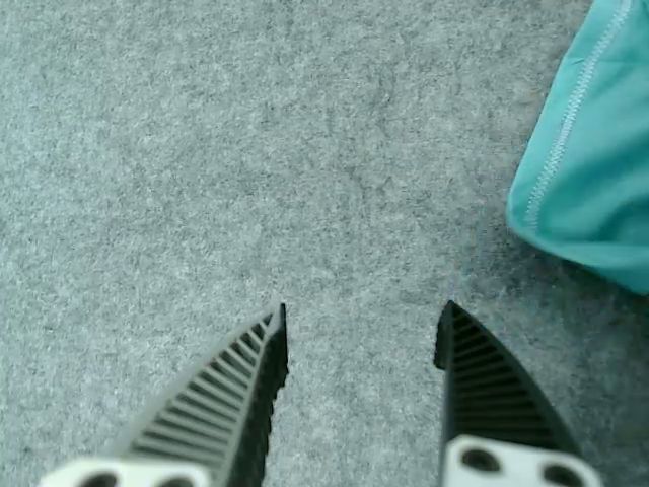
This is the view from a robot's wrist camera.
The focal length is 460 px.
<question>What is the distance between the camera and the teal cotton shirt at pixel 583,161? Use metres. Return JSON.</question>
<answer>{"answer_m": 0.200}</answer>
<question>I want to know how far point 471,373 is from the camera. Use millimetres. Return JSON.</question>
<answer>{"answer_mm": 98}</answer>
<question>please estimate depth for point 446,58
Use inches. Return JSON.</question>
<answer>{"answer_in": 9.7}</answer>
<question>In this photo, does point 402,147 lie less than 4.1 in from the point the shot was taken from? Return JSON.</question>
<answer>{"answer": false}</answer>
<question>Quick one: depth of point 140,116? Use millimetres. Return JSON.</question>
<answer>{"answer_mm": 303}</answer>
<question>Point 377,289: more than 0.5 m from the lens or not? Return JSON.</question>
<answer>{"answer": false}</answer>
